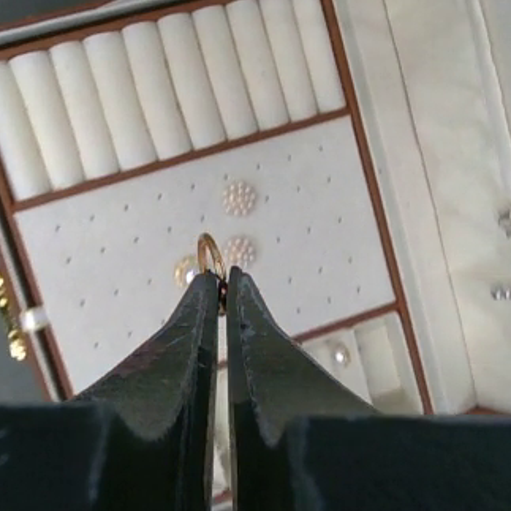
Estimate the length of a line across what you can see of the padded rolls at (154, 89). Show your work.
True span ≈ 5.6 cm
Edges: (136, 24), (174, 156)
Span in pixels = √((174 − 136)² + (156 − 24)²) = 137 px
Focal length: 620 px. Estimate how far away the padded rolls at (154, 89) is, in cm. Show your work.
Distance = focal length × true span / span in pixels = 620 × 5.6 / 137 = 25.3 cm
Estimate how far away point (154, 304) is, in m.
0.264
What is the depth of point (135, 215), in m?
0.259
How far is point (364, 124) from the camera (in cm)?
27.4
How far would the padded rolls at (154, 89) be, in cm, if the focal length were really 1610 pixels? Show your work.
Distance = focal length × true span / span in pixels = 1610 × 5.6 / 137 = 65.8 cm
